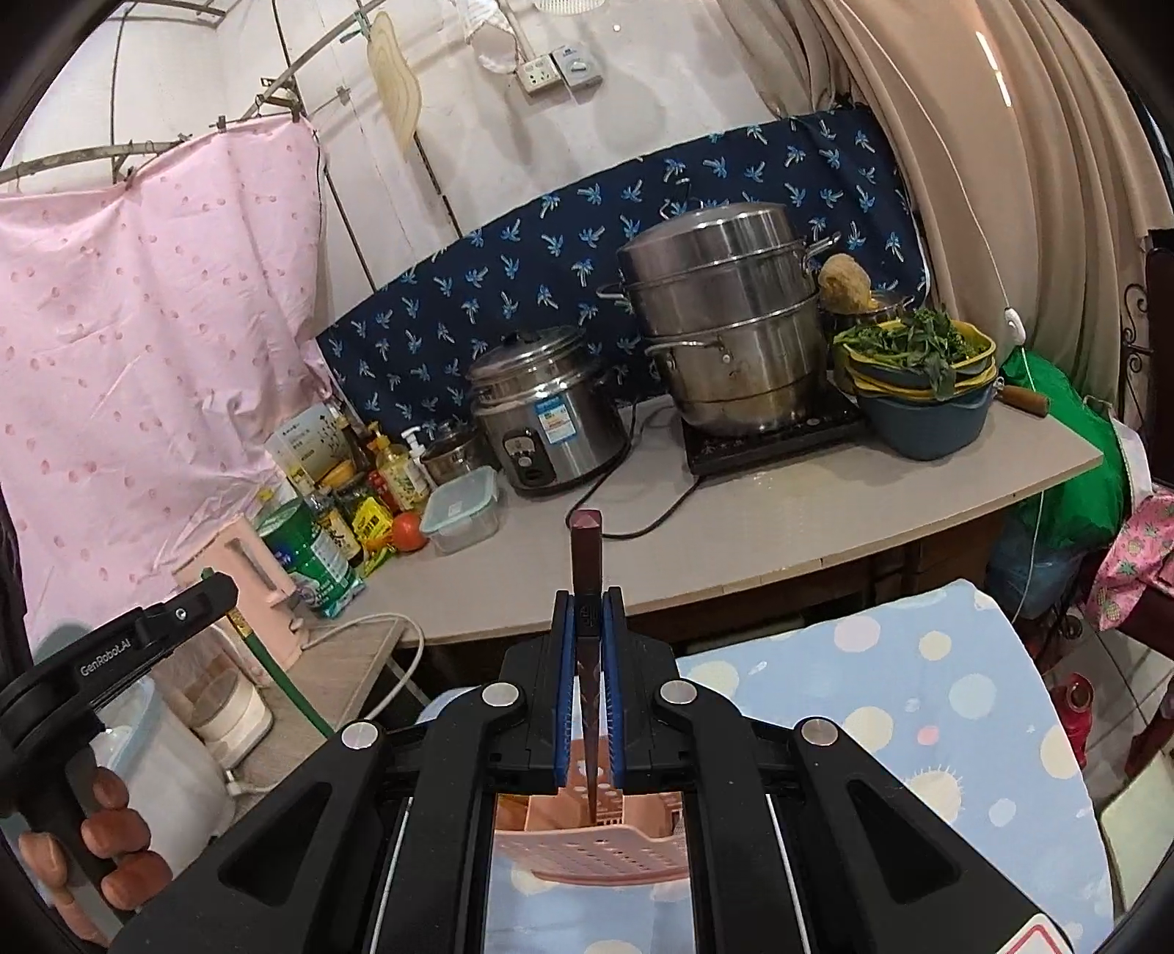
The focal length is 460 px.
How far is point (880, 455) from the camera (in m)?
0.545
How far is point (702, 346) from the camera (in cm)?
56.2
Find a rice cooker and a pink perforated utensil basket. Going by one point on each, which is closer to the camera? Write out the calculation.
Rice cooker: pixel (548, 415), depth: about 73.2 cm
Pink perforated utensil basket: pixel (637, 839), depth: about 19.8 cm
Depths: 19.8 < 73.2
Answer: pink perforated utensil basket
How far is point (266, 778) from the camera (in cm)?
37.0
